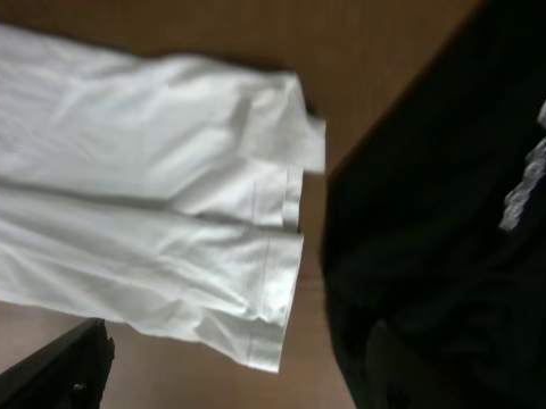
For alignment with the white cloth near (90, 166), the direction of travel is left.
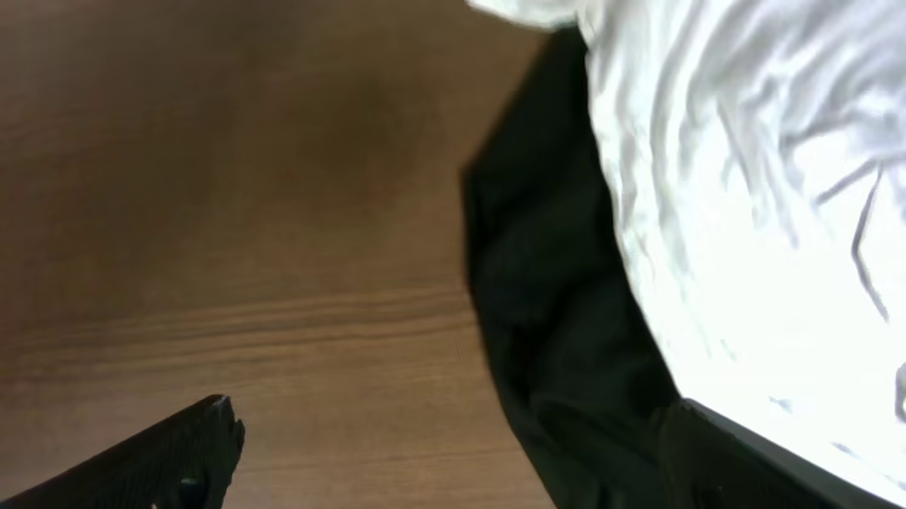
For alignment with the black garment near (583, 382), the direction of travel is right.
